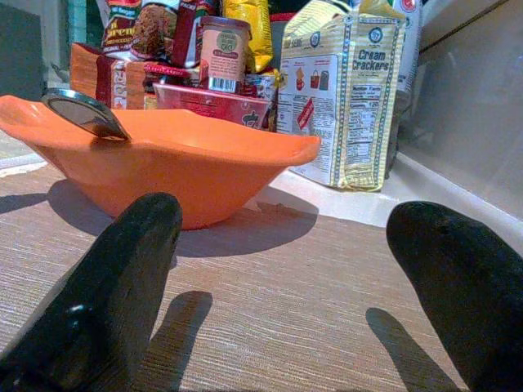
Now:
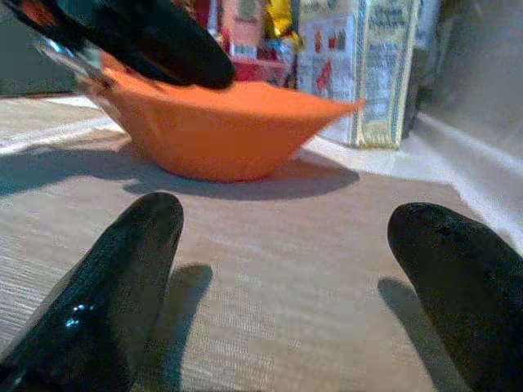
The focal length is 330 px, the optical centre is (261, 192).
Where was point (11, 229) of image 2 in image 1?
out of view
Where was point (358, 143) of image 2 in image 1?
[340, 184]
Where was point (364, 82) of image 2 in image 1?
[347, 122]
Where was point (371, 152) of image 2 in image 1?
[353, 194]
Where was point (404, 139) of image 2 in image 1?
[385, 180]
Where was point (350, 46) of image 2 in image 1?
[332, 85]
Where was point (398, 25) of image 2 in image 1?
[381, 68]
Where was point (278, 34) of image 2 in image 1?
[259, 70]
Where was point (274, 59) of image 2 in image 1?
[254, 94]
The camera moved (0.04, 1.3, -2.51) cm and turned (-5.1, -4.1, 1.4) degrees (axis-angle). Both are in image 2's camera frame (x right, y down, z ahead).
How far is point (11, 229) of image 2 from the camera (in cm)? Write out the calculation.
In image 1: out of view, so can't triangulate
Depth ≈ 14.4 cm
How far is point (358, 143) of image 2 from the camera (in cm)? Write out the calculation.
In image 1: (340, 184)
Lens distortion: small
With the camera's turn undone = (340, 184) rotated by (5.1, 4.1, -1.4) degrees = (365, 152)
Disparity in y = 152 - 143 = 9 px, too small to triangulate
Depth ≈ 37.3 cm
